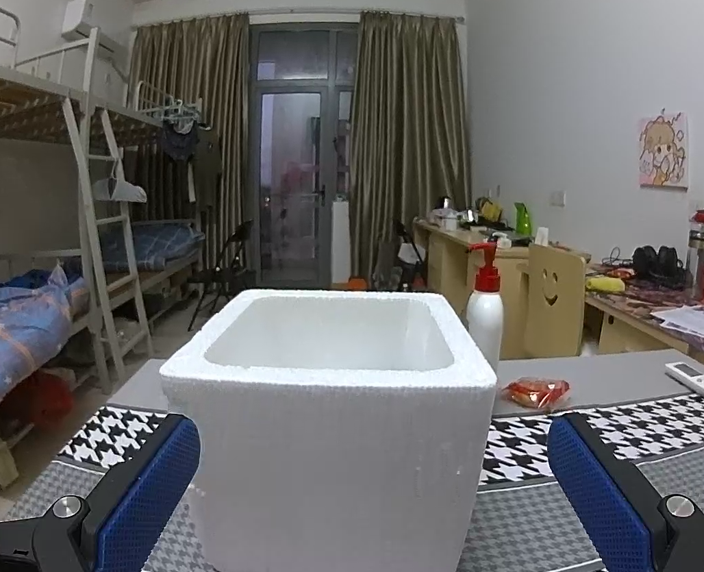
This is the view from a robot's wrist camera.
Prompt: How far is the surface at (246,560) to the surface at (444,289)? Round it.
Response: 259 centimeters.

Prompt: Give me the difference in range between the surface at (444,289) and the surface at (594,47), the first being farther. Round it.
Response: 107 centimeters.

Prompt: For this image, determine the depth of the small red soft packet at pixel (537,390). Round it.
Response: 47 centimeters.

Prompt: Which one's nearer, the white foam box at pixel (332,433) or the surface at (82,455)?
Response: The white foam box at pixel (332,433).

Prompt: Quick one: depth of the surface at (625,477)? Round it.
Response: 7 centimeters.

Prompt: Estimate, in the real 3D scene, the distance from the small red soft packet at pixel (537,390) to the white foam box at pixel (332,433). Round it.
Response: 36 centimeters.

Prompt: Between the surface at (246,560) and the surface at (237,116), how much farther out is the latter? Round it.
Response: 339 centimeters.

